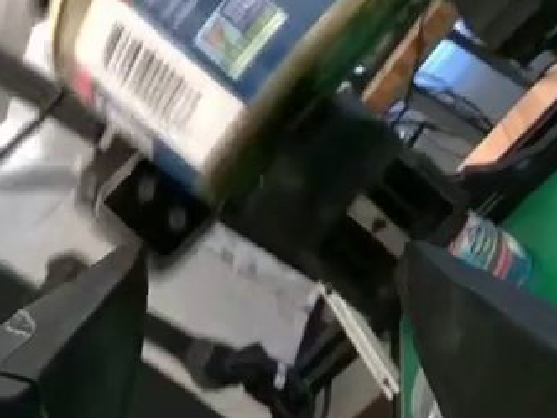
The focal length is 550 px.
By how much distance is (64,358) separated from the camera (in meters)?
0.064

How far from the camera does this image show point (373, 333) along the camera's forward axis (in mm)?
663

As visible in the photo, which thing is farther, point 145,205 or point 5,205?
point 5,205

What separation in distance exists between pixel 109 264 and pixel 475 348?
0.195ft

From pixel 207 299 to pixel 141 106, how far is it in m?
3.072

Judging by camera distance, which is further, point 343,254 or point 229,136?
point 343,254

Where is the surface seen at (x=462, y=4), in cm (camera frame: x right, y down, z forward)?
(16.5, -18.5, 49.6)

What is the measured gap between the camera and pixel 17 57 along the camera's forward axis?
24.33 inches

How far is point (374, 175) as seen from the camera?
0.662ft

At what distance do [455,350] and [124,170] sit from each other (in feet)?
0.576

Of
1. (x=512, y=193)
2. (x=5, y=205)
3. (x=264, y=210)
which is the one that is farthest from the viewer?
(x=5, y=205)

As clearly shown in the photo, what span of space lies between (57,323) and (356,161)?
144mm

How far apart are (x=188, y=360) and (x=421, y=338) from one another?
2.224 ft

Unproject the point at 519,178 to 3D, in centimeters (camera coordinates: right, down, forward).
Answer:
(24.3, -3.1, 57.3)

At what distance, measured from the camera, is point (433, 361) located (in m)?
0.096

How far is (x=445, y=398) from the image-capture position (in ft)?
0.308

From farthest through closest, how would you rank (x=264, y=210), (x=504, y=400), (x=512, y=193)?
(x=512, y=193) → (x=264, y=210) → (x=504, y=400)

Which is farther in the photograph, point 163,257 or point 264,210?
point 163,257

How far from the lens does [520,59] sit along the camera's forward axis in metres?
0.515

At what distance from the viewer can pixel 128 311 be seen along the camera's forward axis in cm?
8.8

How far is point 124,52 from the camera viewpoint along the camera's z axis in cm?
9.8

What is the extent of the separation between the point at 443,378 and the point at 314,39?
0.060 meters

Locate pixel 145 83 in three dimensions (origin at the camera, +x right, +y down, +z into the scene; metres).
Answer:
(-0.025, -0.024, 0.100)
